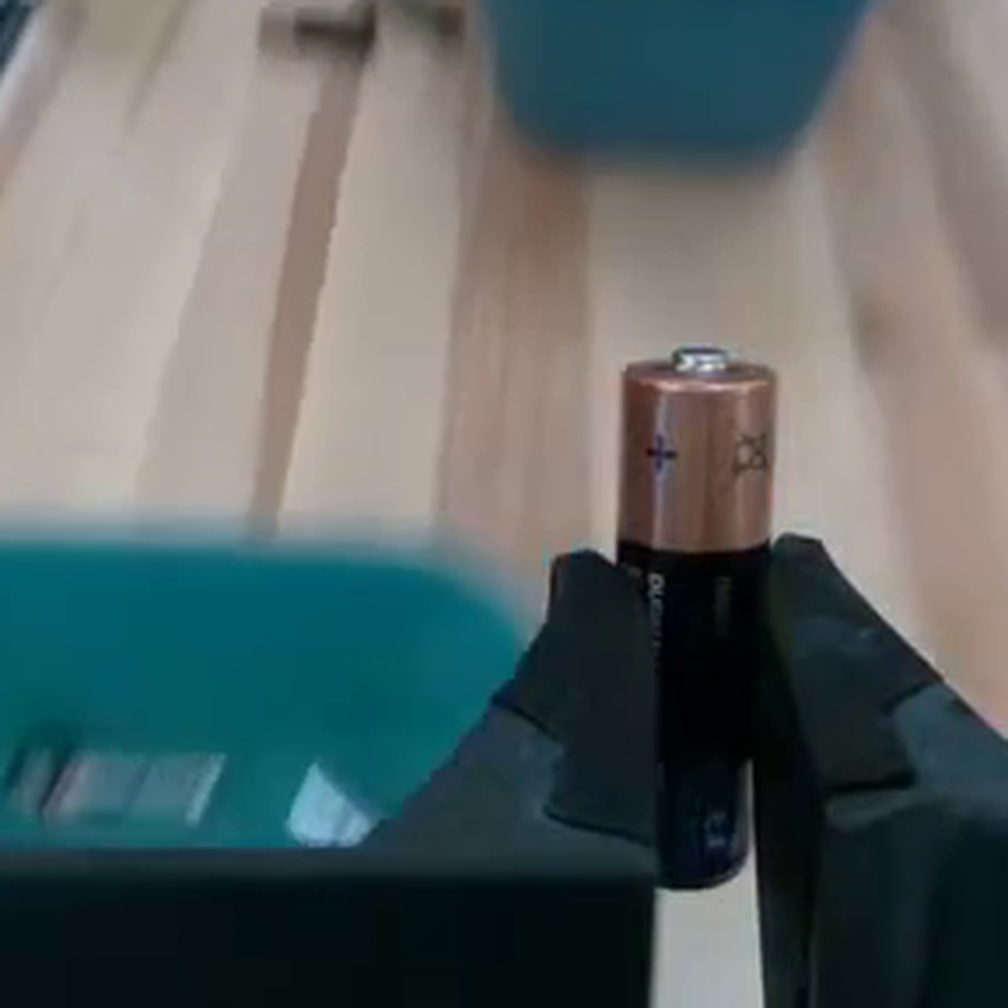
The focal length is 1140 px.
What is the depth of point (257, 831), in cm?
26.2
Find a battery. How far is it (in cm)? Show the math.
Position in the image: (698, 397)
Edges: (687, 887), (700, 348)
Size in pixels = sqrt((700 - 687)^2 + (887 - 348)^2) = 539 px
Actual size: about 4.3 cm
Depth = focal length * actual size / size in pixels = 1140 * 4.3 / 539 = 9.1 cm
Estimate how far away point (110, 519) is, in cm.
32.1
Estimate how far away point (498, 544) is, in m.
0.322
